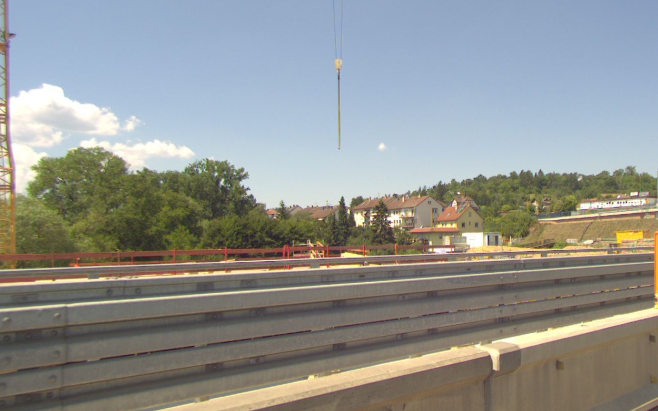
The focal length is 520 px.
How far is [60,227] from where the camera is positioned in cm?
5723

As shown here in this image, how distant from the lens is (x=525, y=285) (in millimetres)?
5271

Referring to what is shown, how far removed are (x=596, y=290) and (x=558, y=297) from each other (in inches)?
32.2

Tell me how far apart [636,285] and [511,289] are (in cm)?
263

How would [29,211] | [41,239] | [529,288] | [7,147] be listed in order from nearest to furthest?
[529,288], [7,147], [29,211], [41,239]

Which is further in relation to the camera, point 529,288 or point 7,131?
point 7,131

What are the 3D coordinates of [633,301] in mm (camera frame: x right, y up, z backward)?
(4006, -1211, -6430)

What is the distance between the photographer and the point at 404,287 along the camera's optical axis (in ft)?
14.0

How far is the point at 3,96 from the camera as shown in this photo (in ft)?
124

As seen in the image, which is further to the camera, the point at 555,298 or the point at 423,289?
the point at 555,298

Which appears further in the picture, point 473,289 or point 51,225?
point 51,225

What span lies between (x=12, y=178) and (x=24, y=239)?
20.9m

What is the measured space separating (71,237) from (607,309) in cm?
7222

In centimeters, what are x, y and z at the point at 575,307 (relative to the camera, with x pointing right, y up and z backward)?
(289, -114, -578)

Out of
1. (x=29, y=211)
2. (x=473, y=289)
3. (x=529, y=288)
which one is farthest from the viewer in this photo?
(x=29, y=211)

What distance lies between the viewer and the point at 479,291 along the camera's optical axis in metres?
4.83

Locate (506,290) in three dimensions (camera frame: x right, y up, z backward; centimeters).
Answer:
(179, -82, -504)

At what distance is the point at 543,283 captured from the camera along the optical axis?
17.9 feet

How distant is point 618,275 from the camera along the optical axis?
20.8ft

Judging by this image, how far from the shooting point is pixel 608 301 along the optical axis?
20.4 feet

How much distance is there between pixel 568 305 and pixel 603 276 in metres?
0.87

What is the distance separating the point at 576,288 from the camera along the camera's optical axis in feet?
18.7

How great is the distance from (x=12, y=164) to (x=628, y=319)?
38644mm
